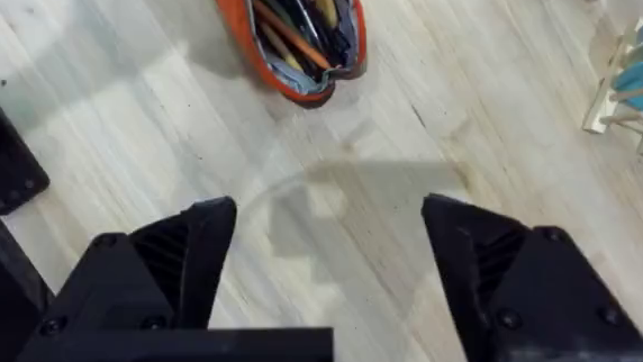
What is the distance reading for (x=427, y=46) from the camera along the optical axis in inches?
17.38

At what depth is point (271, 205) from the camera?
456mm

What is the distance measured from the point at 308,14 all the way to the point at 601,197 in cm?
37.2

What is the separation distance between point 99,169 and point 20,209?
101mm

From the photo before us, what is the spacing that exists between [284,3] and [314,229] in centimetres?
23.8

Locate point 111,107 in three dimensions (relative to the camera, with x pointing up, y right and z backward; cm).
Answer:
(8.1, -23.0, -45.3)

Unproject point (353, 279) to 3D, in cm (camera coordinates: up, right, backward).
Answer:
(-11.0, 3.6, -46.0)

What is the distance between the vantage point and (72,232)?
1.520 ft

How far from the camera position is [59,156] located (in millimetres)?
458

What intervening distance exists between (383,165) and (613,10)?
0.296m

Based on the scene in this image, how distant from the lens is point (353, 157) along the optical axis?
451mm

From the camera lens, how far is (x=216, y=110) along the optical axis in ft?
1.478

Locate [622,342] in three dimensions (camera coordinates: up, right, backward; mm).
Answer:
(-40, 74, -101)

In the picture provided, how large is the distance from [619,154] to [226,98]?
0.434 metres

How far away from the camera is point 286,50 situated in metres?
0.420

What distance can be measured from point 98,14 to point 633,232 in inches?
24.90

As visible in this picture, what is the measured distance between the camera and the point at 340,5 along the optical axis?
394 mm

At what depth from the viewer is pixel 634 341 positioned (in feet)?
0.333
